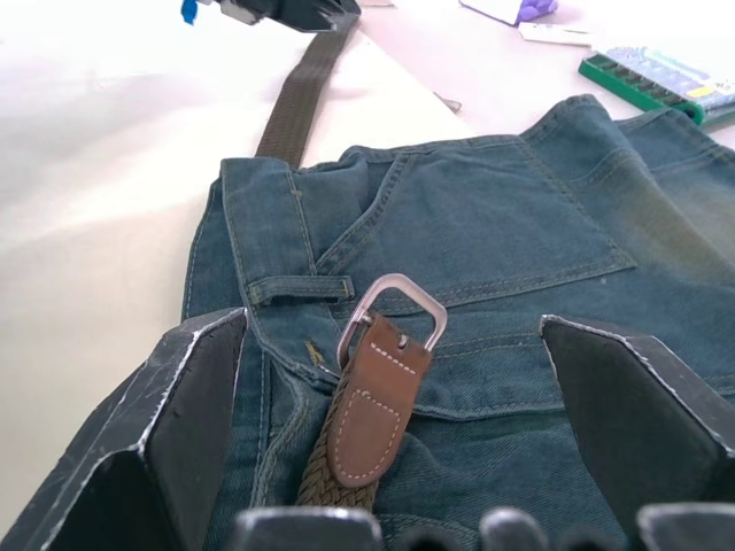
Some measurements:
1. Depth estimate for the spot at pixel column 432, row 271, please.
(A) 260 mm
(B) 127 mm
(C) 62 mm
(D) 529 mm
(A) 260 mm
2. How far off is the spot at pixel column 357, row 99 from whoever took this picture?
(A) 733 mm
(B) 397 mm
(B) 397 mm
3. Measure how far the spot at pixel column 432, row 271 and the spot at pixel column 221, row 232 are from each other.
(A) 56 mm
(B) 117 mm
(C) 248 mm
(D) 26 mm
(B) 117 mm
